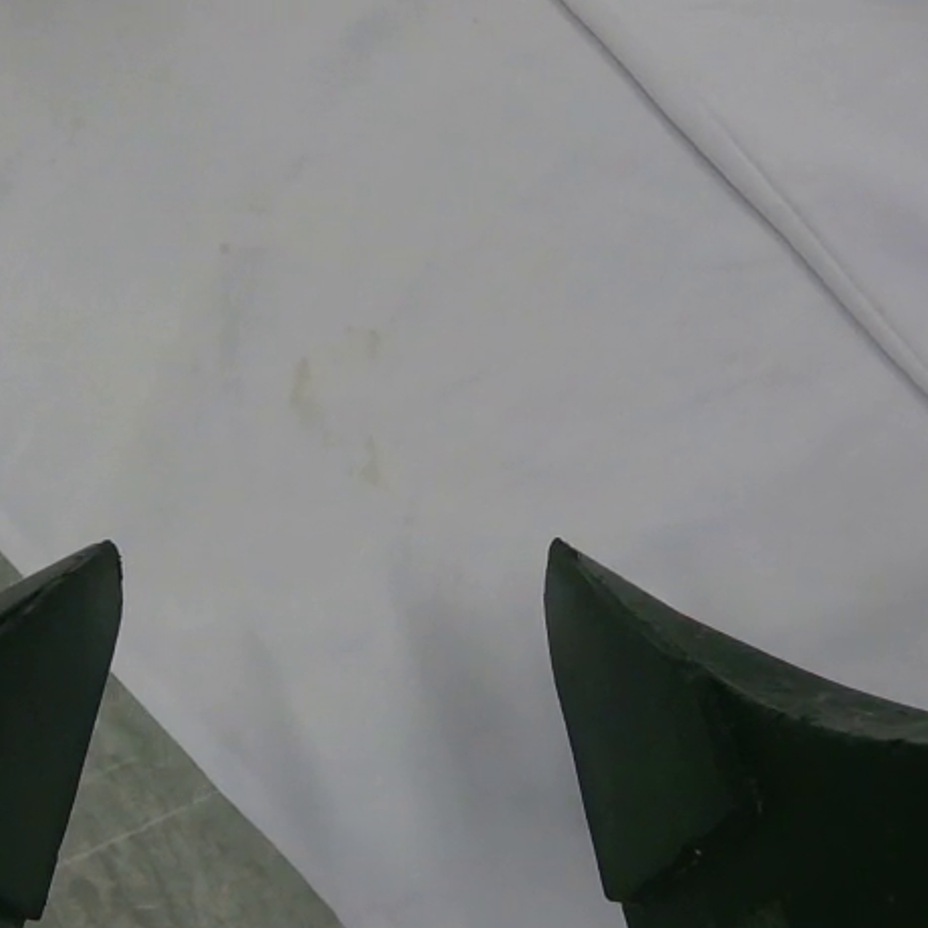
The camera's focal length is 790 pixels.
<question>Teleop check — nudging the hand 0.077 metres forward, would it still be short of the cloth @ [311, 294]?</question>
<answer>yes</answer>
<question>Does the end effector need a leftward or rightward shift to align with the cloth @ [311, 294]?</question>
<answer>left</answer>
